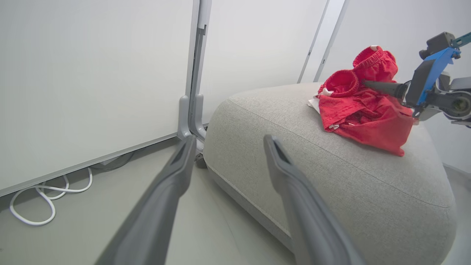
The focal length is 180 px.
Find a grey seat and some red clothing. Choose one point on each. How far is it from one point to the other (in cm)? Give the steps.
Grey seat: at (385, 190), depth ≈ 28.6 cm
Red clothing: at (375, 122), depth ≈ 31.5 cm
Difference across the image ≈ 11.4 cm
Depth difference = 31.5 - 28.6 = 2.9 cm
Distance = √(difference across the image² + depth difference²) = √(11.4² + 2.9²) = 11.8 cm
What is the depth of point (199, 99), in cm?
77.5
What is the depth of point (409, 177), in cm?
29.3
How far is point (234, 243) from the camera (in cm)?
48.7
